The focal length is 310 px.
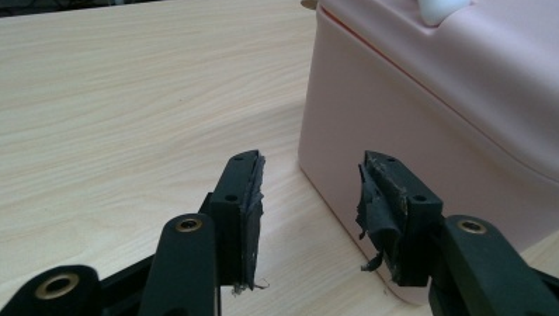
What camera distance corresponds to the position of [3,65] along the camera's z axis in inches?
12.53

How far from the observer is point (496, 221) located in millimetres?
115

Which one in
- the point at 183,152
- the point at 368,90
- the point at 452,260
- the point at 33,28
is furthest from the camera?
the point at 33,28

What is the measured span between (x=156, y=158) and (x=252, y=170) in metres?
0.184

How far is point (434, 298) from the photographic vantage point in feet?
0.233

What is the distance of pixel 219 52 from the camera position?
0.371 m

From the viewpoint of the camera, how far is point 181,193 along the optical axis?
0.230 m

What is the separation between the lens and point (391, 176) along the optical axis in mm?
87

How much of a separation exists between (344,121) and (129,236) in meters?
0.158

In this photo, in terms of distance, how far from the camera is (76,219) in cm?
20.9

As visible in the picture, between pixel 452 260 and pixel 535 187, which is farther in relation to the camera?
pixel 535 187

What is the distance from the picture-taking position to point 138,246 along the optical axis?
20.0 centimetres

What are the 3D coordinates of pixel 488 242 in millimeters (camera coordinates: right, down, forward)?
(44, 18, 63)

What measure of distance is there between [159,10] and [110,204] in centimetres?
32.9

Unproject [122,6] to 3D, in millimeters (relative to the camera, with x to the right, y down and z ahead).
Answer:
(-221, -214, 436)

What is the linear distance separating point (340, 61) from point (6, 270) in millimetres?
230

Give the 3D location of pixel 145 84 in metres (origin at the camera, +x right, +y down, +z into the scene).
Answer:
(-0.137, -0.075, 0.316)

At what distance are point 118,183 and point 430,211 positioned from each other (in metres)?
0.224

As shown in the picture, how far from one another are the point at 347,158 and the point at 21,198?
227 mm

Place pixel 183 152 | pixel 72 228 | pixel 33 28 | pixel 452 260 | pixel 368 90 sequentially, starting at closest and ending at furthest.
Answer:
pixel 452 260 < pixel 368 90 < pixel 72 228 < pixel 183 152 < pixel 33 28

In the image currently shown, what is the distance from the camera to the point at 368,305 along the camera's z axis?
0.184 m

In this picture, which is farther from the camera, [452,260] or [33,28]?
[33,28]

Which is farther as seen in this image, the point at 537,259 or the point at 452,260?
the point at 537,259
